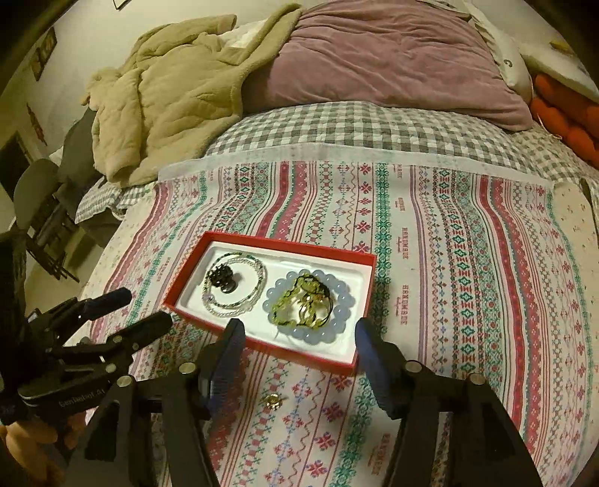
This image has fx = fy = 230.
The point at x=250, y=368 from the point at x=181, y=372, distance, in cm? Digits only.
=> 14.0
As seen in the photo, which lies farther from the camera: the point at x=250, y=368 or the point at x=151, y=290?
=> point at x=151, y=290
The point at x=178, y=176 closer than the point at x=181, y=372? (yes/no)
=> no
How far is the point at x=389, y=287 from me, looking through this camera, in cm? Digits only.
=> 21.8
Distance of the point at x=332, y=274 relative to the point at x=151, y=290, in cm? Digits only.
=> 25.0
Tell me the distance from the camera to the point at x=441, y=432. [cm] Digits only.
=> 12.6
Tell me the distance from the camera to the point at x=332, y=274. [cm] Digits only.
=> 19.9
